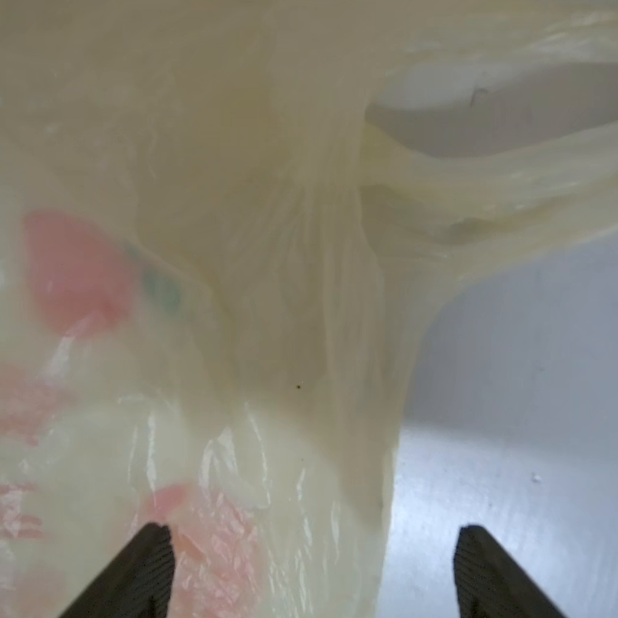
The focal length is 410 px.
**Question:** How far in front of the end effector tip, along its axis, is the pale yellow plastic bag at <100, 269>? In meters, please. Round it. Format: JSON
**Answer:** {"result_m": 0.06}

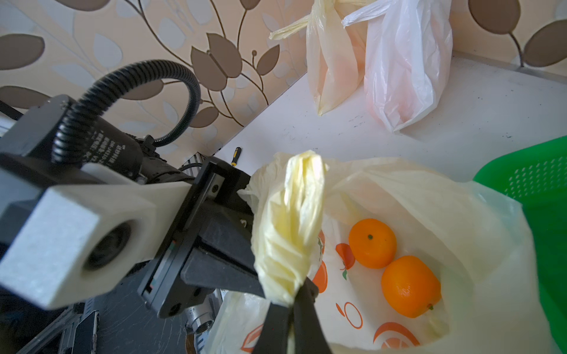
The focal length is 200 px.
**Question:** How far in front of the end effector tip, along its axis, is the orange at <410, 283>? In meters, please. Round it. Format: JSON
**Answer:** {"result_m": 0.11}

